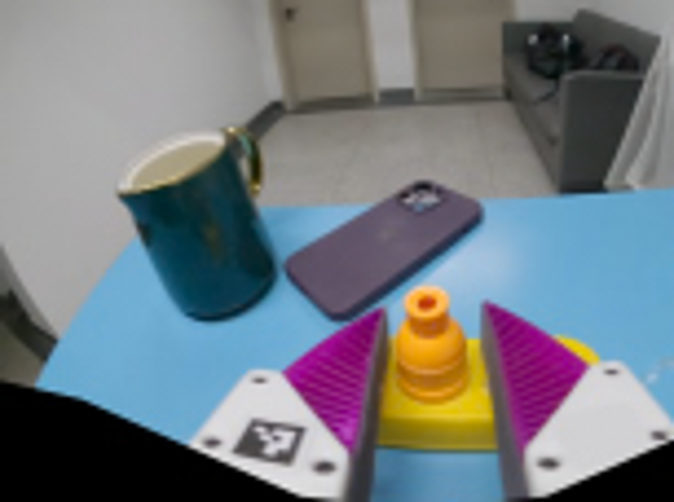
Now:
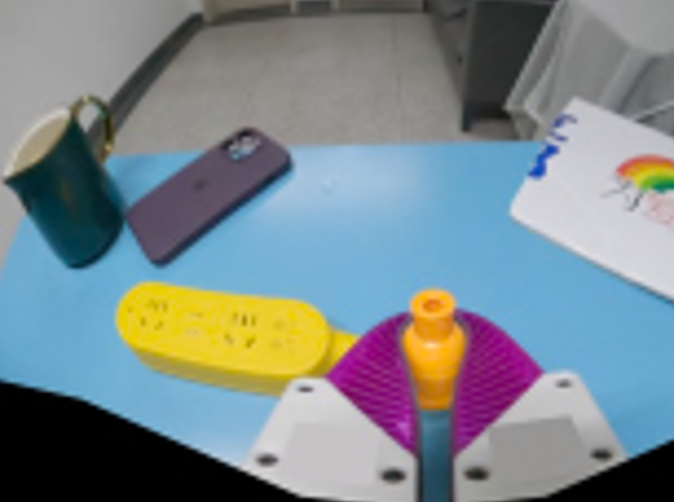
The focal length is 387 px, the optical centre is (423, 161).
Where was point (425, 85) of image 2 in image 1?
[516, 171]
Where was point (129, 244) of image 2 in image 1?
[291, 297]
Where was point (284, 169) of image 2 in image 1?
[475, 221]
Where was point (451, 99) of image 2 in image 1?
[544, 183]
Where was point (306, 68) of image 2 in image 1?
[395, 156]
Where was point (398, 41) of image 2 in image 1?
[484, 129]
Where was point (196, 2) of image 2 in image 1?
[276, 89]
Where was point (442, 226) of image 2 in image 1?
[647, 263]
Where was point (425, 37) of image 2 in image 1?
[509, 124]
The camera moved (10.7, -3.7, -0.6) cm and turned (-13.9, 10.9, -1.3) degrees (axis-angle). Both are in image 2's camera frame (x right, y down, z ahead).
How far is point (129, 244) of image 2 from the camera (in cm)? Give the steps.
In image 1: (291, 297)
Lens distortion: too large to triangulate
Depth by eye ~ 25.8 cm
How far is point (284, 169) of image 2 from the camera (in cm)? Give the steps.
In image 1: (475, 221)
Lens distortion: too large to triangulate
Depth by eye ~ 33.3 cm
